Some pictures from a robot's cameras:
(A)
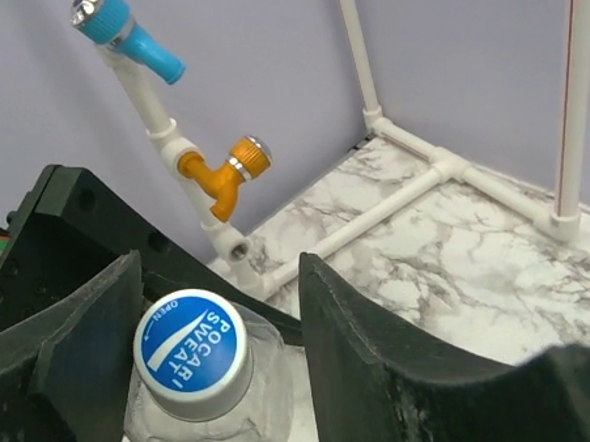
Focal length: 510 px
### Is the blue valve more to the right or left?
Left.

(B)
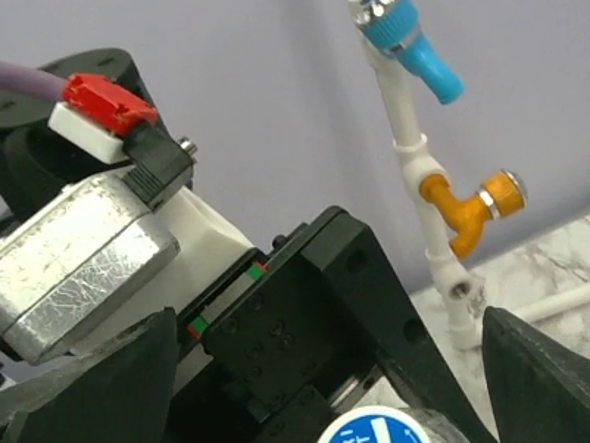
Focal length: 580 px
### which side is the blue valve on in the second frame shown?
Right.

